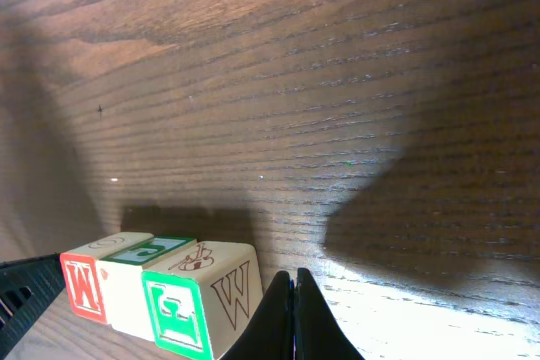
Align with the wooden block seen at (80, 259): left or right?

Left.

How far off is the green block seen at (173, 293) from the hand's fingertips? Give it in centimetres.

~3.9 centimetres.

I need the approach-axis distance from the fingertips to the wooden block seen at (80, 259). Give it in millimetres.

~36 millimetres.

